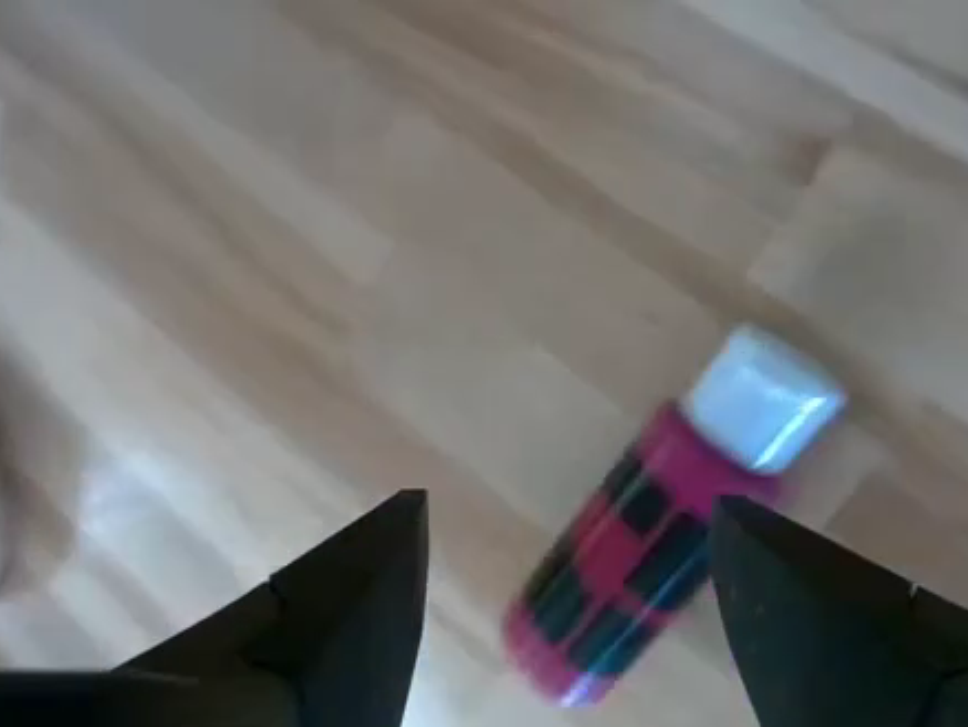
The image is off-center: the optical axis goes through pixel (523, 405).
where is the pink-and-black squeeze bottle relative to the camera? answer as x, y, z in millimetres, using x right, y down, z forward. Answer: [23, 39, 165]
